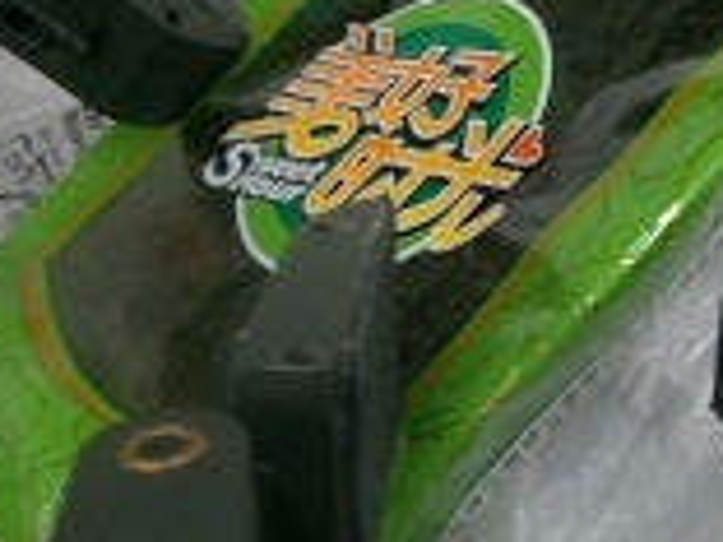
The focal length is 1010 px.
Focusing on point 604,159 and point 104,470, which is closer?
point 104,470

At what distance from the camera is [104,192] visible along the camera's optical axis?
0.169 metres

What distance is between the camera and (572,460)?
0.144 m

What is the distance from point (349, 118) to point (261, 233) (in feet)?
0.079

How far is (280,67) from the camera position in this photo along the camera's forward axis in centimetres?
16.1

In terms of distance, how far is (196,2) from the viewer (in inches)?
6.39

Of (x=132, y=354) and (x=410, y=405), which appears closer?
(x=410, y=405)

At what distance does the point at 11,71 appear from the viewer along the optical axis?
0.212 metres

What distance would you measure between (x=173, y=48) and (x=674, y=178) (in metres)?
0.083

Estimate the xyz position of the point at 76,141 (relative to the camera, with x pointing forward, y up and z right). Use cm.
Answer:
(19.9, 2.5, -5.3)

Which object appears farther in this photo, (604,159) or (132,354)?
(132,354)

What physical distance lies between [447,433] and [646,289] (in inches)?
0.98

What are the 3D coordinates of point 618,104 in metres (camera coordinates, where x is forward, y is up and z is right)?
(0.115, 0.020, 0.030)

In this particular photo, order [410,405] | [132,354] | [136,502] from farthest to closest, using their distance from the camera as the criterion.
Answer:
[132,354]
[410,405]
[136,502]

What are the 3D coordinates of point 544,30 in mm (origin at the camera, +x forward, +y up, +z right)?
(130, 32, 24)

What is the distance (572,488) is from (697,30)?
0.067 metres

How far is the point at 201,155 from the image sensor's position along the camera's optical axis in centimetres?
15.9

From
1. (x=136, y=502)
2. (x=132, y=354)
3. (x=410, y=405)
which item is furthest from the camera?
(x=132, y=354)

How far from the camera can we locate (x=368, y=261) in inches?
3.53

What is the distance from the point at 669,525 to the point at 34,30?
11.5 cm

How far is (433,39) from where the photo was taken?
143mm

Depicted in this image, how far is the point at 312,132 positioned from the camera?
0.150m

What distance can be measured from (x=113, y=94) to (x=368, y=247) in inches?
3.16
